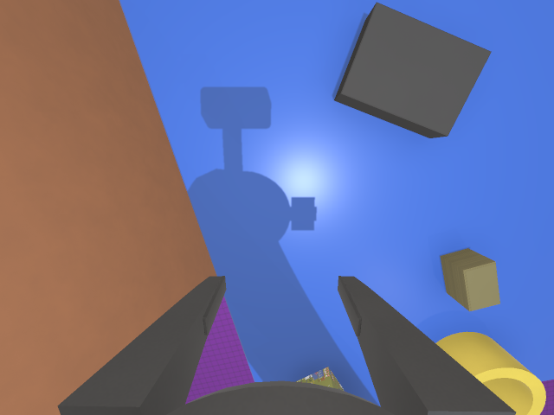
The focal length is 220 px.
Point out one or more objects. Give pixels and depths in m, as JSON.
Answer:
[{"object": "block", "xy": [471, 279], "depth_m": 0.219}, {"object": "box", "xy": [410, 73], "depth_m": 0.186}]

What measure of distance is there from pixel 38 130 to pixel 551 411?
288.6cm

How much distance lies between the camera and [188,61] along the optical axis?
21.0cm

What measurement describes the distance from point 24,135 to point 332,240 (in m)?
0.448

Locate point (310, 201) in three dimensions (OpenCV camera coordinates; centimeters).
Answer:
(3.7, -0.7, 23.9)

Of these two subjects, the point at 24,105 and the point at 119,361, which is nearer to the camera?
the point at 119,361

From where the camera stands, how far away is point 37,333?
268 mm

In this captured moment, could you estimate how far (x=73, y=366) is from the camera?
0.296m

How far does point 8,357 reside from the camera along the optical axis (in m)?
0.239

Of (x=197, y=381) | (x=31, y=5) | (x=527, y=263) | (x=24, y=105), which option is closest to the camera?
(x=527, y=263)

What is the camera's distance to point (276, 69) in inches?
8.27

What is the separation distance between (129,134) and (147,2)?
0.410 m

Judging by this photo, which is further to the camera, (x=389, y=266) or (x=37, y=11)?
(x=37, y=11)

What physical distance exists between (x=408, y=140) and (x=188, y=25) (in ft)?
0.789

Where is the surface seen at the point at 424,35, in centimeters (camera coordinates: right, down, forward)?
(12.2, -14.3, 18.0)

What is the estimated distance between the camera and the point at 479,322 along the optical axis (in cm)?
27.1

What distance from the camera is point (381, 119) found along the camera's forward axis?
0.219 metres

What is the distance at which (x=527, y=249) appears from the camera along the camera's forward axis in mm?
248
